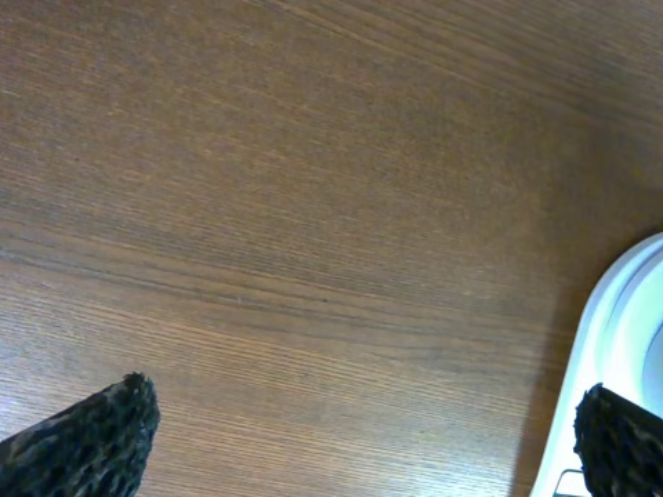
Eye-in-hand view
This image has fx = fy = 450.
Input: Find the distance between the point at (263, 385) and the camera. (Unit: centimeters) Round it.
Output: 26 cm
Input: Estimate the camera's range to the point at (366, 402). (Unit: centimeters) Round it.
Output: 26 cm
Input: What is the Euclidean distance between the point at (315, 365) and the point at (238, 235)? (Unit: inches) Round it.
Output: 3 in
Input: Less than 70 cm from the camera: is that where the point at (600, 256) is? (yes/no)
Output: yes
